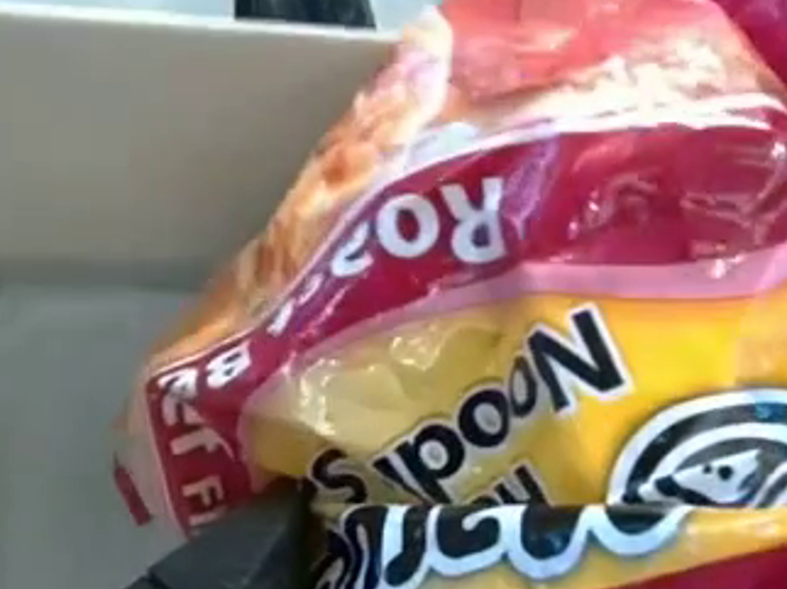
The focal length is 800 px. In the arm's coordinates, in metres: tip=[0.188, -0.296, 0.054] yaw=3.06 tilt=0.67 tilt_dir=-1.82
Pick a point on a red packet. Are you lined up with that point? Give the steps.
Red packet: pixel (609, 465)
Where the gripper would land if it went straight down: (456, 500)
Offset right in the picture ~ 0.005 m
Offset up in the picture ~ -0.002 m
Picture right, in the arm's axes = (cos(yaw), sin(yaw)) = (cos(3.06), sin(3.06)) = (-0.997, 0.082)
Picture up, in the arm's axes = (-sin(yaw), cos(yaw)) = (-0.082, -0.997)
Move = offset right * picture right + offset up * picture up = 0.005 * (-0.997, 0.082) + (-0.002) * (-0.082, -0.997) = (-0.005, 0.002) m
Goal = tip + move = (0.188, -0.296) + (-0.005, 0.002) = (0.183, -0.294) m
Length of the move = sqrt((-0.005)**2 + 0.002**2) = 0.005 m
Lined up (within 0.02 m)? 0.005 < 0.02, so yes
